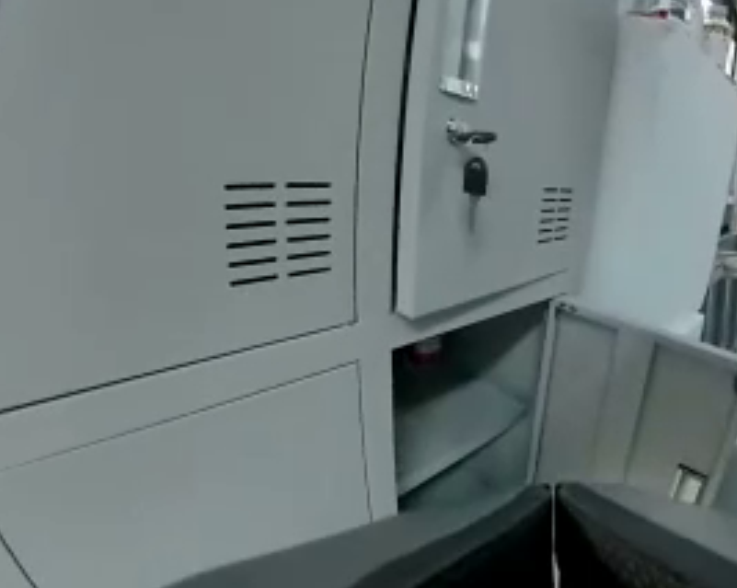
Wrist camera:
<question>What distance separates pixel (224,423) from the camera, in centimeters?</question>
<answer>28.4</answer>
<question>Find the difference in distance from the camera, pixel (517,294) versus pixel (429,280). Give it in centimeters.</question>
<answer>9.5</answer>
<question>Judge whether pixel (263,426) lies more than 20 centimetres away from the camera. True or false?</question>
<answer>true</answer>
<question>From where the camera sits, does pixel (658,564) lie nearer than pixel (299,189)? True or false?</question>
<answer>true</answer>
<question>Guess how far pixel (260,255) is from the lens. Give it in centimeters.</question>
<answer>27.0</answer>
<question>Straight-line distance, pixel (224,423) to pixel (260,255), in centimeters?</question>
<answer>11.1</answer>
